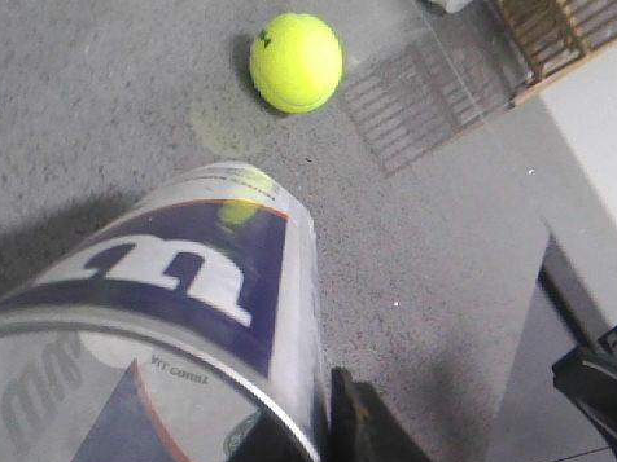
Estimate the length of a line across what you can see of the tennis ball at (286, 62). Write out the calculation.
True span ~ 6.3 cm
Opposite edges: (250, 62), (341, 62)
Span in the image = 341 - 250 = 91 px
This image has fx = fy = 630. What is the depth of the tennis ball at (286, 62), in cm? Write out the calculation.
Distance = focal length * true span / span in the image = 630 * 6.3 / 91 = 43.6 cm
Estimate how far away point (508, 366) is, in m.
0.618
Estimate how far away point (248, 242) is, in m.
0.142
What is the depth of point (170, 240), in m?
0.128
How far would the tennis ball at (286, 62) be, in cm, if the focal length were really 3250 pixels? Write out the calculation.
Distance = focal length * true span / span in the image = 3250 * 6.3 / 91 = 225.0 cm
